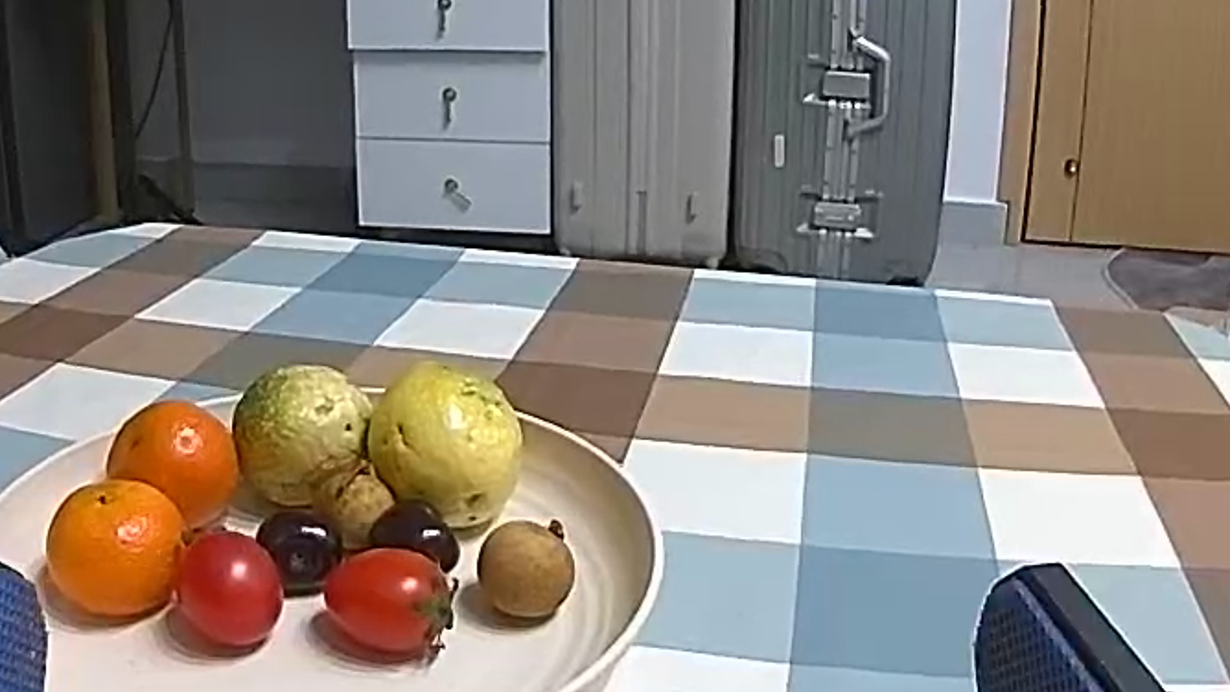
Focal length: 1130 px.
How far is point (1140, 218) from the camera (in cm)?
236.8
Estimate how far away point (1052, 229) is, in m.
2.41
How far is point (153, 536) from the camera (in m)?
0.30
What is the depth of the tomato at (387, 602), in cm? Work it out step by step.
Actual size ≈ 3.4 cm
Edges: (324, 602), (452, 602)
Size in pixels = 452 - 324 = 128 px
Depth = focal length * actual size / size in pixels = 1130 * 3.4 / 128 = 30.0 cm
